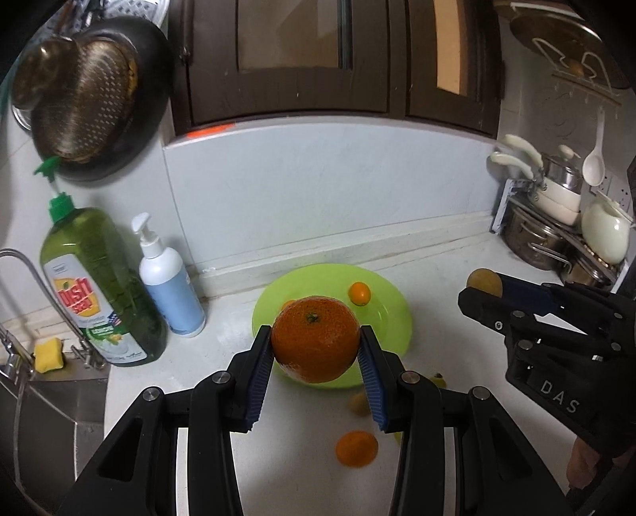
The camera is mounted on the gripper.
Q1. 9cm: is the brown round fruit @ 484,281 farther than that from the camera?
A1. Yes

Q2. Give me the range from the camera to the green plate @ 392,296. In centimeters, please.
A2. 35.5cm

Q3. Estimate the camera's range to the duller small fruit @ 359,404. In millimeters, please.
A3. 226mm

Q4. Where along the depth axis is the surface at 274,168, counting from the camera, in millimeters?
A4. 310mm

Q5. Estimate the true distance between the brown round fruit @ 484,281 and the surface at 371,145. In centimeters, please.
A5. 28.8cm

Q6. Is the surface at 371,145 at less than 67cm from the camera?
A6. Yes

